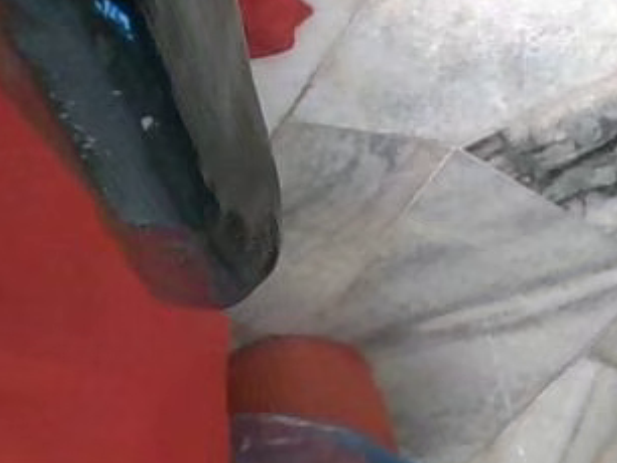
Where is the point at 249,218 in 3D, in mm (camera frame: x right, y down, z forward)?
(-6, -1, 85)

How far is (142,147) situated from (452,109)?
0.66 m

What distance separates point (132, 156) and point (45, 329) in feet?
0.76

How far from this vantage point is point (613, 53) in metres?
0.67

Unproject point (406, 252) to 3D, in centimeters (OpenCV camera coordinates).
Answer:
(9.8, 2.1, 79.4)

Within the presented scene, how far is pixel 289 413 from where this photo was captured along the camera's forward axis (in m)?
0.74

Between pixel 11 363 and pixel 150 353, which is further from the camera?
pixel 150 353

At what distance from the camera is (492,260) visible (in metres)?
0.80

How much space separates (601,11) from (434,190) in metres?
0.22

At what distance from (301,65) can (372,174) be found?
0.12 m

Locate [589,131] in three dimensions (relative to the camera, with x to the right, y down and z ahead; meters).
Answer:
(0.260, -0.094, 0.718)

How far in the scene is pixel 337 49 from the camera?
67.1cm

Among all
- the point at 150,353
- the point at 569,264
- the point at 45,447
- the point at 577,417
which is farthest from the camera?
the point at 577,417

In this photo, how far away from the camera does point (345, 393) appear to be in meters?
0.79

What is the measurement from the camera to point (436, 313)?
0.84m

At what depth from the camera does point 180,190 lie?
0.231 ft

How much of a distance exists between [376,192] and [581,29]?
0.765 ft

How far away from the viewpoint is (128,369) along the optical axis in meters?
0.30

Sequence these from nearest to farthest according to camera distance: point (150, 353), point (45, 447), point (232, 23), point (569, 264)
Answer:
1. point (232, 23)
2. point (45, 447)
3. point (150, 353)
4. point (569, 264)

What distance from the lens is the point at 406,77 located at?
0.69m

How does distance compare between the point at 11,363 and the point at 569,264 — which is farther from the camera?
the point at 569,264

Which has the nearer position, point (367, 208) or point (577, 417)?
point (367, 208)

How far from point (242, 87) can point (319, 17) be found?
0.59 m
